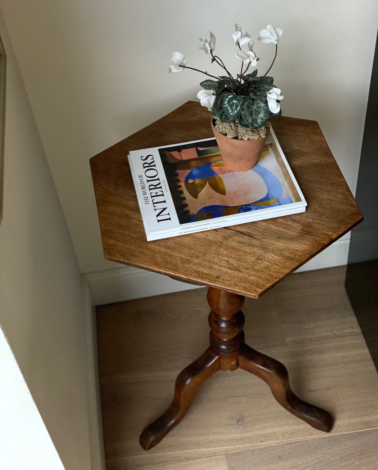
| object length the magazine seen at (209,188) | 0.3 metres |
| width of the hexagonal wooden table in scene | 0.5 metres |
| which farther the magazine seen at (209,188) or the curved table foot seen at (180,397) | The curved table foot |
